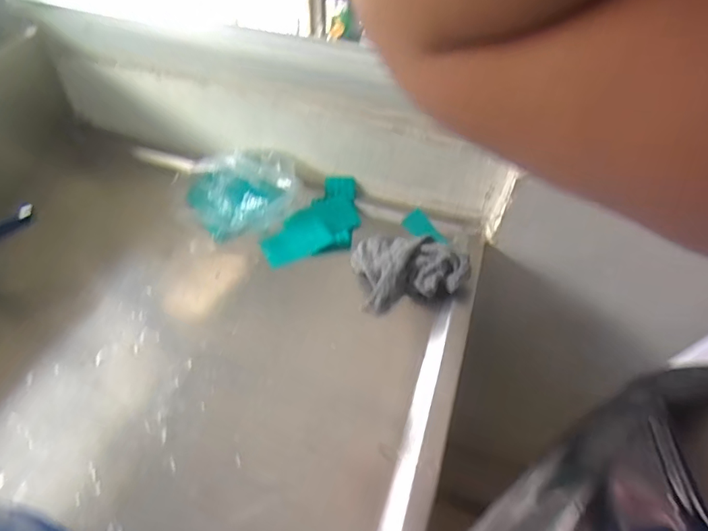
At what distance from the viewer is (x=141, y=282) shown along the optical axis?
0.550 m

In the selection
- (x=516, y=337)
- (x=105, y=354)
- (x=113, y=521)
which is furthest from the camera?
(x=516, y=337)

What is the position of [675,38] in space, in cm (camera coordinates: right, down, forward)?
(9.4, -6.7, 14.5)

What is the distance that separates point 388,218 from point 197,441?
35.2cm

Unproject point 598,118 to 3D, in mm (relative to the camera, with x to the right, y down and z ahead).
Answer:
(87, -52, 175)

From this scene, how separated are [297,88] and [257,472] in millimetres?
410

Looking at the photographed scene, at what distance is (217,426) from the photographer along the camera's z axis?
1.492ft

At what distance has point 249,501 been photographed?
16.42 inches

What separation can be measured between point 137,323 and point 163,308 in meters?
0.030

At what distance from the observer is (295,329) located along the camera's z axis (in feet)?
1.711

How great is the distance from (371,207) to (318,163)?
0.090 metres

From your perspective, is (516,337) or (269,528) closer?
(269,528)

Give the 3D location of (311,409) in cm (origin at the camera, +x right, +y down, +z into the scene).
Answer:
(-4.1, 13.6, 46.6)

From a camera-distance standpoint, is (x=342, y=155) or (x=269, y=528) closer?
(x=269, y=528)

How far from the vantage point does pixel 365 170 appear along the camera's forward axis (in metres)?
0.626

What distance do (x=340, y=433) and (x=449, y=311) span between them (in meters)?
0.176

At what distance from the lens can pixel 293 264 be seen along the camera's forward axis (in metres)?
0.575

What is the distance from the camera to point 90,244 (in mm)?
850

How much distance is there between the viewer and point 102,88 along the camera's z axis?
2.155 feet

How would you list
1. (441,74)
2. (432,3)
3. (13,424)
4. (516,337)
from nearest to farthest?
(432,3) → (441,74) → (13,424) → (516,337)

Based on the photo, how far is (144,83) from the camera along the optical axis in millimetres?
626

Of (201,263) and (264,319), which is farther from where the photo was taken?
(201,263)

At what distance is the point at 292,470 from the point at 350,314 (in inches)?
6.78
